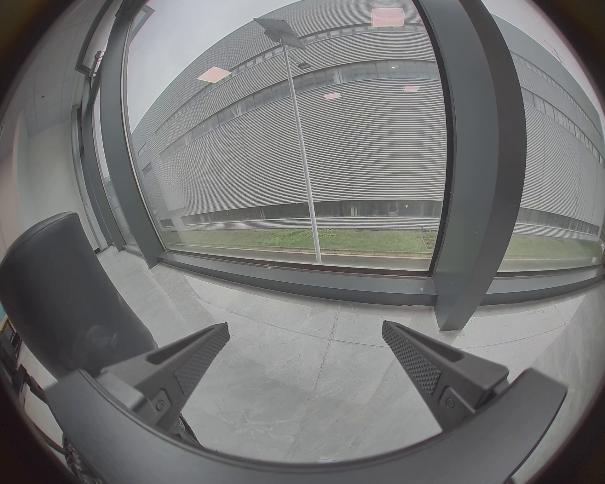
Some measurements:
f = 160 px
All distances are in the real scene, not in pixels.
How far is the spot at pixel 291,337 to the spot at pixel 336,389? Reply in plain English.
Just about 13.5 centimeters.

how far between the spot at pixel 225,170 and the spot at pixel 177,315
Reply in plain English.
It comes to 47.5 centimeters.

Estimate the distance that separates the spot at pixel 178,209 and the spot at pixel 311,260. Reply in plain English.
About 60.0 centimeters.

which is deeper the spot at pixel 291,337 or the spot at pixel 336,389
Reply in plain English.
That would be the spot at pixel 291,337.

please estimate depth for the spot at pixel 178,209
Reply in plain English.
I'd say 59.4 centimeters.

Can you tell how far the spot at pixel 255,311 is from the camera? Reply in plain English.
Its depth is about 39.7 centimeters.

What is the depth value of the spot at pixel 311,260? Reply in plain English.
Its depth is about 46.8 centimeters.

